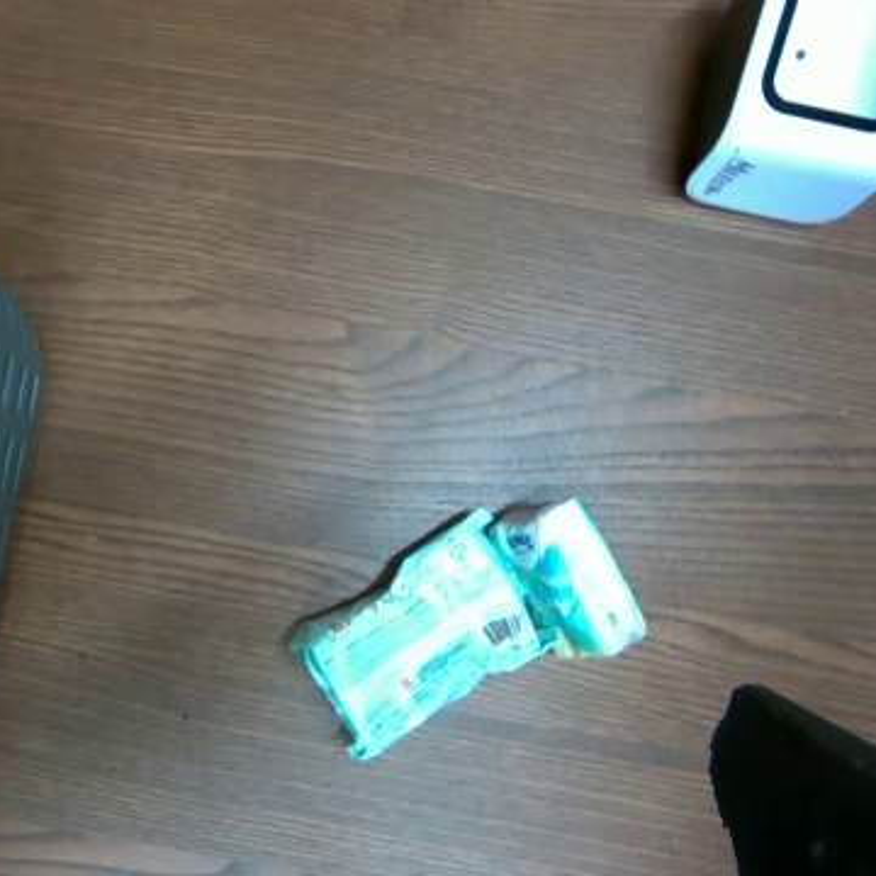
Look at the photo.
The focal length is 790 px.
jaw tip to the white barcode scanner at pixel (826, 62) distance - 16.7 in
